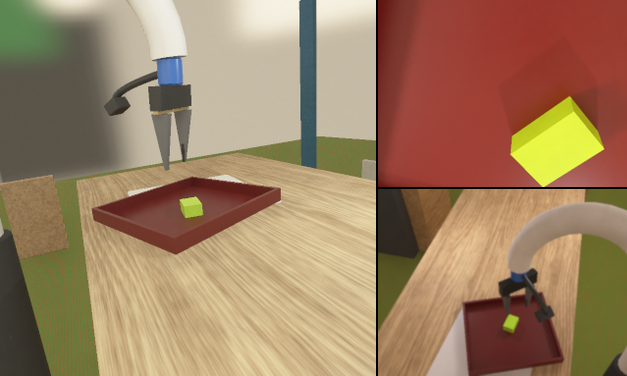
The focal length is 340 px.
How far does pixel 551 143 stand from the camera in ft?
0.707

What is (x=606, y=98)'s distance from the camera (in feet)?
0.741

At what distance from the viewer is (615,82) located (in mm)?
220

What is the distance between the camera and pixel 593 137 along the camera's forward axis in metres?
0.212

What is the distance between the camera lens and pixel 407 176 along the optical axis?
263 mm

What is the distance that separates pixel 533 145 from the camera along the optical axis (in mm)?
217
